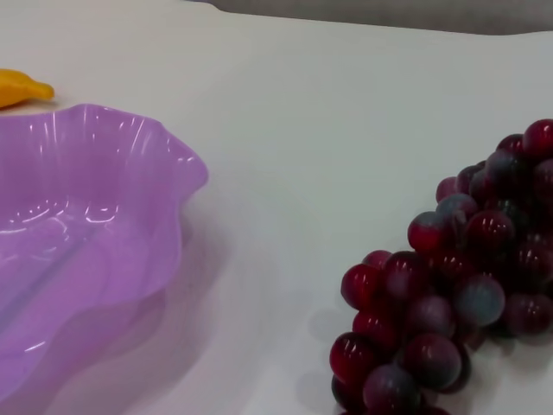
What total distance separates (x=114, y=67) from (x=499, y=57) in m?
0.36

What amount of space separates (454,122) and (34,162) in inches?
10.98

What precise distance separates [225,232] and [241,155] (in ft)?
0.27

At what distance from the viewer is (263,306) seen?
10.08 inches

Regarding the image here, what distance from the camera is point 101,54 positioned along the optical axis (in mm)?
561

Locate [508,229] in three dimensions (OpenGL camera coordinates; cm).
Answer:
(9.0, -0.8, -21.1)

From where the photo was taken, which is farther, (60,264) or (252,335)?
(60,264)

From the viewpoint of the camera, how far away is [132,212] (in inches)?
12.51

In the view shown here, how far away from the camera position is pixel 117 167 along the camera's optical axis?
0.32m

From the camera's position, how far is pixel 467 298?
20.1 centimetres

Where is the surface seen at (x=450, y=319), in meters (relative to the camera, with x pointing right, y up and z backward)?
(0.064, -0.042, -0.199)

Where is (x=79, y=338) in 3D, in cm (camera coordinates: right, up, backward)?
(-8.3, -5.3, -21.6)

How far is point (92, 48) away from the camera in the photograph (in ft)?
1.89

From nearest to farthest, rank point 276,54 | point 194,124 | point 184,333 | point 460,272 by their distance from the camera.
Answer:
point 460,272 → point 184,333 → point 194,124 → point 276,54

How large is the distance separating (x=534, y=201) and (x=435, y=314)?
0.07 m

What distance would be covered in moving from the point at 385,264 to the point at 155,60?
15.54 inches

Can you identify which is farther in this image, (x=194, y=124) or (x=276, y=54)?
(x=276, y=54)

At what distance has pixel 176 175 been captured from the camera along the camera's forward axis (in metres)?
0.28

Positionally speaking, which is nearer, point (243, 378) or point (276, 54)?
point (243, 378)

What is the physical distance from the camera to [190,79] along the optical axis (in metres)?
0.48

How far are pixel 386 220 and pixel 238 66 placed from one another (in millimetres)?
263

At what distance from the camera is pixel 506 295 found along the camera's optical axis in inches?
8.47

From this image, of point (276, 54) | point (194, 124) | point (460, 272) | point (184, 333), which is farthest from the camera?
point (276, 54)
